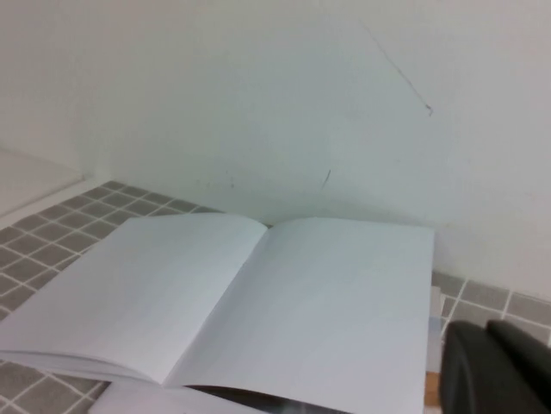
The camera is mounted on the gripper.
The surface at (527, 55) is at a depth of 49.7 centimetres.
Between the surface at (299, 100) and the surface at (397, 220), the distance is 19.2 centimetres.
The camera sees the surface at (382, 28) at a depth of 55.1 centimetres.
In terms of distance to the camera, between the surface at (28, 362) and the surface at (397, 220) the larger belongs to the surface at (397, 220).
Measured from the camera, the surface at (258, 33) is 62.7 centimetres away.
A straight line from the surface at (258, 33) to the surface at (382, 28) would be 15.4 centimetres long.
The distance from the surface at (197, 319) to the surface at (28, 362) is 15.7 centimetres.
